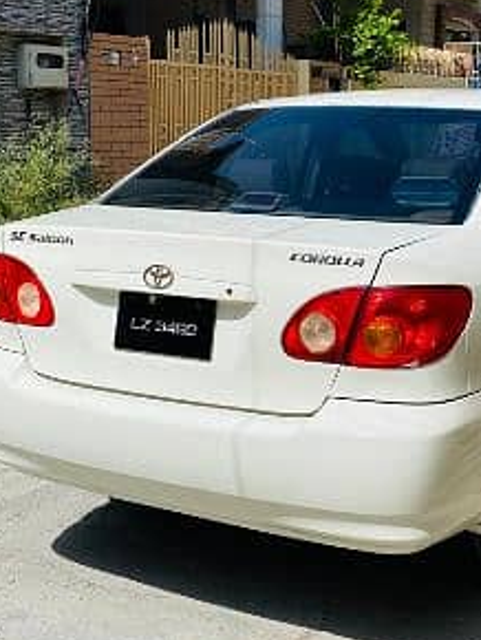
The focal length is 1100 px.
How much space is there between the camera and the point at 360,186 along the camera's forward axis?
3654 millimetres

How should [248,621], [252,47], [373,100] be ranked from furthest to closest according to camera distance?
[252,47] → [373,100] → [248,621]

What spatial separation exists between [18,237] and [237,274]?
2.88ft

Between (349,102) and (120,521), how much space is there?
5.94ft

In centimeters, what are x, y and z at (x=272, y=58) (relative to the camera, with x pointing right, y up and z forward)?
(44, 360, 1504)

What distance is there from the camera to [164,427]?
10.5ft

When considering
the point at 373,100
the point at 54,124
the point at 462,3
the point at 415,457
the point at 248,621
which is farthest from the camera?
the point at 462,3

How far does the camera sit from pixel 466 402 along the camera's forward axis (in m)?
2.98

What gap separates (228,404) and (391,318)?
54 centimetres

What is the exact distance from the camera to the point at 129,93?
40.4 ft

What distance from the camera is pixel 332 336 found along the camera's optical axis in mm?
2971

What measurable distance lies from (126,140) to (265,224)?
30.4ft

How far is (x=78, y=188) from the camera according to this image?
10.5 metres

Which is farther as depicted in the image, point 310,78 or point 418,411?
point 310,78

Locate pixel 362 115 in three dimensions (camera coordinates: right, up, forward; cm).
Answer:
(45, 76, 404)

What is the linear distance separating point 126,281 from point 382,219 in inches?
32.0

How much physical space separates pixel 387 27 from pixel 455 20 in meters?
9.05

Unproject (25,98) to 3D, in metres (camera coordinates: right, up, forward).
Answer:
(-2.14, 2.22, 11.16)

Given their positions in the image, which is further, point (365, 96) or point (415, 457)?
point (365, 96)

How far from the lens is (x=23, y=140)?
11.2 metres

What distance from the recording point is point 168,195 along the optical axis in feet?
12.8

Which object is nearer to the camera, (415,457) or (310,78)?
(415,457)

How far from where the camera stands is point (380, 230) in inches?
127
